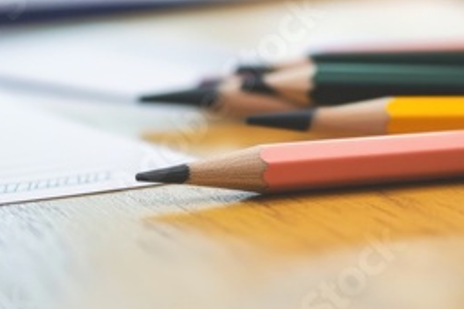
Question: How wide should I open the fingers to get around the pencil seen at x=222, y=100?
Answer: 0.007 m

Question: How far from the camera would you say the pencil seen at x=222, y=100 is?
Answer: 0.326 m

